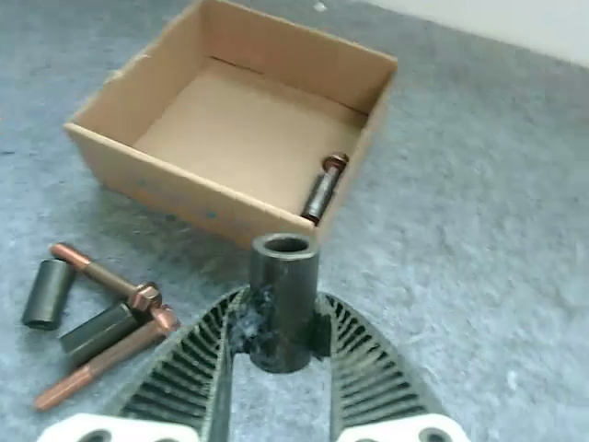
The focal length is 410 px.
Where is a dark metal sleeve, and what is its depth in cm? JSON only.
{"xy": [56, 275], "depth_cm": 22.2}
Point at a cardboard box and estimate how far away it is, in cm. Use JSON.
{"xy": [213, 129], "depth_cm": 30.5}
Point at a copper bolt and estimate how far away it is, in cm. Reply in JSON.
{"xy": [164, 322], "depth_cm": 21.1}
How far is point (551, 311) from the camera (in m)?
0.247
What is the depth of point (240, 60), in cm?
33.3
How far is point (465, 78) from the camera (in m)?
0.358
